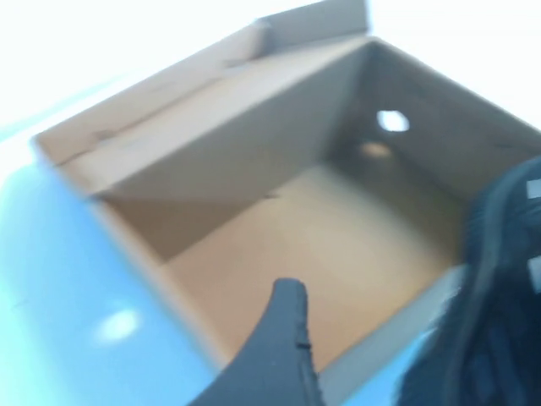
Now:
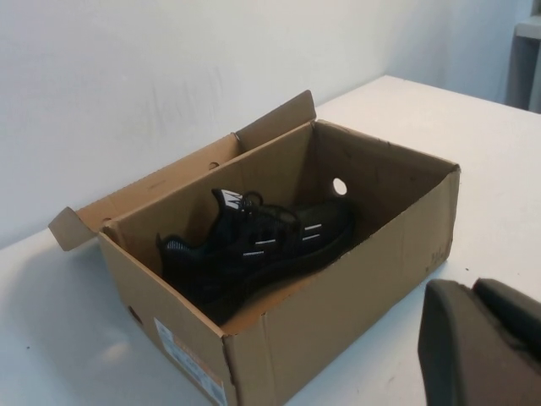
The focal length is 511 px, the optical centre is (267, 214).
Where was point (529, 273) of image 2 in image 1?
out of view
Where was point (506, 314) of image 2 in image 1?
on the gripper
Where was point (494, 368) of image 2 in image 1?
on the gripper
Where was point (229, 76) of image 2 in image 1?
out of view
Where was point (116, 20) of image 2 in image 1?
out of view
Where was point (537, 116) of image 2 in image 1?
out of view
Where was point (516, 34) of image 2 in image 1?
out of view
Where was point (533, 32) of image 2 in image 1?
out of view
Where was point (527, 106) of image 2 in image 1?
out of view
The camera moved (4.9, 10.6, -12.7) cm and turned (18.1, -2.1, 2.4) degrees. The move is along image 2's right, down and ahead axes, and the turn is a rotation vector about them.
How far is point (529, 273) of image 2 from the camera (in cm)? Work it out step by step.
Same point in image 1: out of view, so can't triangulate
Depth ≈ 56.2 cm
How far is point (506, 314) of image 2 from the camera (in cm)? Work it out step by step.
Same point in image 1: it moves with the camera, so can't triangulate
Depth ≈ 9.4 cm
